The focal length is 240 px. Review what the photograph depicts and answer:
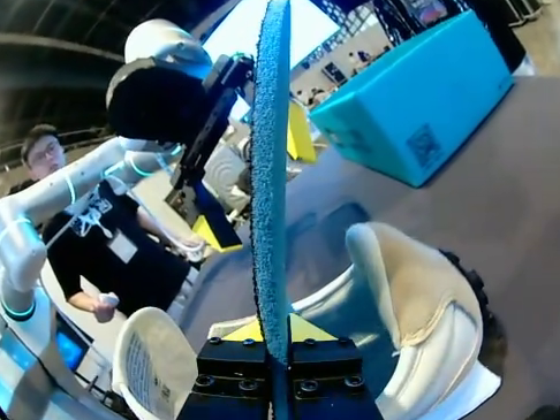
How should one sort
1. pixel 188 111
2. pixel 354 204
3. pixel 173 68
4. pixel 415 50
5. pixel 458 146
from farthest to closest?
pixel 354 204 → pixel 458 146 → pixel 415 50 → pixel 188 111 → pixel 173 68

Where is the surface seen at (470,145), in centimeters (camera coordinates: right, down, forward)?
(24.6, -8.9, 23.6)

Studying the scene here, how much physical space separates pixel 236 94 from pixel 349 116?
186mm

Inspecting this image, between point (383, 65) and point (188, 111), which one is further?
point (383, 65)

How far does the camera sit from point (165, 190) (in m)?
4.930

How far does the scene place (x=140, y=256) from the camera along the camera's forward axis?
83.1cm

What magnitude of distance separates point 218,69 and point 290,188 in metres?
0.630

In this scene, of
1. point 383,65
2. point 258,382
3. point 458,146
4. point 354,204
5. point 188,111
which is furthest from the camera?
point 383,65

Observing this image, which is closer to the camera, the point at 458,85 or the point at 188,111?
the point at 188,111

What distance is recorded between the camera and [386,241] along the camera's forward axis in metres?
0.086

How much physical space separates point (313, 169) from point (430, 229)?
0.545 meters

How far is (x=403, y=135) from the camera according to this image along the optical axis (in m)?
0.247

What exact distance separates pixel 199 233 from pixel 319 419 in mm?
162

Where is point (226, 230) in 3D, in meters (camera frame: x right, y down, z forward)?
(-0.042, 0.016, 0.187)

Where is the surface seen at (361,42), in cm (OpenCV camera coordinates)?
(209.8, -446.3, 500.2)

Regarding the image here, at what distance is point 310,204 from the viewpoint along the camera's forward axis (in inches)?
20.76

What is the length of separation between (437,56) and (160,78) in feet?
1.009

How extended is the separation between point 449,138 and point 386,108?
0.333 feet

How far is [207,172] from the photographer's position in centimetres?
320.9

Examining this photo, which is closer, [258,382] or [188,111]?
[258,382]

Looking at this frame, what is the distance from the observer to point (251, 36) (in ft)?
4.402

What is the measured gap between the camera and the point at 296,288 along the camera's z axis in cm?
31.7

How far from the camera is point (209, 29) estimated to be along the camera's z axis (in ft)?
14.085
